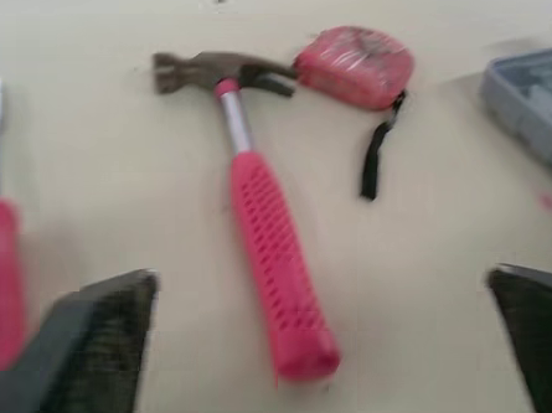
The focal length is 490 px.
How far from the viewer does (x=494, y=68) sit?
0.263 meters

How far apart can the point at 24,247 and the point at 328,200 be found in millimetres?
113

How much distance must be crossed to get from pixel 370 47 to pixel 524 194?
11.1 cm

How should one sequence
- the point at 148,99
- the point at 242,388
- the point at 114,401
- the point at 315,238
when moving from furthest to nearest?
the point at 148,99, the point at 315,238, the point at 242,388, the point at 114,401

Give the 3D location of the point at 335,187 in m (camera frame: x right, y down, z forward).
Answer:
(0.025, -0.008, 0.205)

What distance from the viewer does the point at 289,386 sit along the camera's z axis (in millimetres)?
144

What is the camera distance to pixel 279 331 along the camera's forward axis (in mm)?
149

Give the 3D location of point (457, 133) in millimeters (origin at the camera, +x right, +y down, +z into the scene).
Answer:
(89, -36, 241)

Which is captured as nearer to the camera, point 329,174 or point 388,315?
point 388,315

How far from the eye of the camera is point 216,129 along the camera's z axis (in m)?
0.220

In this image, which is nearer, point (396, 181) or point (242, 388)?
point (242, 388)

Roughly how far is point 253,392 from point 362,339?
0.133 ft

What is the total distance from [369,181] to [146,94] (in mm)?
110

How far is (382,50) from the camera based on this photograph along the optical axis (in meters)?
0.266

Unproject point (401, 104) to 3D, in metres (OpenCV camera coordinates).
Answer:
(0.065, -0.053, 0.255)

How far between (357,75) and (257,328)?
0.154 metres

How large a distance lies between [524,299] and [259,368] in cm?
8.3

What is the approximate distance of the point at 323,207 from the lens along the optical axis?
0.197m

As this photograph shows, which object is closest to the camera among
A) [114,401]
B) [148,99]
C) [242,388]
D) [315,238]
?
[114,401]

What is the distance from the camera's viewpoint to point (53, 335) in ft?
0.220

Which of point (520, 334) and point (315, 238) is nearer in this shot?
point (520, 334)

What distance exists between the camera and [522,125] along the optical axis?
0.246 m

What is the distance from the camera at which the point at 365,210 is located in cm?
19.9
